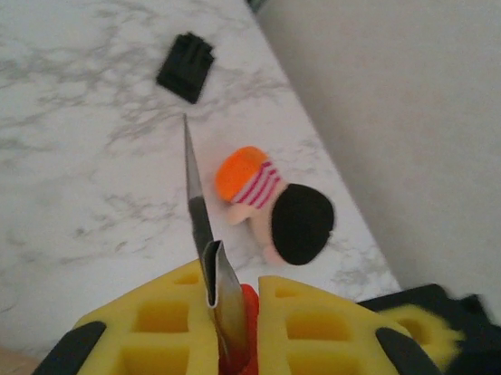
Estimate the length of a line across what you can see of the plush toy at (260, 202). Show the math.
Real size ≈ 16.6 cm
Edge pixels: (217, 172), (323, 247)
Size in pixels = sqrt((323 - 217)^2 + (247 - 172)^2) = 130 px
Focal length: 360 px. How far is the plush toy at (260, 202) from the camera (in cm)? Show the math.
Depth = focal length * real size / size in pixels = 360 * 16.6 / 130 = 46.0 cm
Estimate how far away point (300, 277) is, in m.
0.515
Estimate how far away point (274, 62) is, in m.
0.689
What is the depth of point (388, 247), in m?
0.686
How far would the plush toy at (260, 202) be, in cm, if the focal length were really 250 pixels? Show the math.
Depth = focal length * real size / size in pixels = 250 * 16.6 / 130 = 31.9 cm
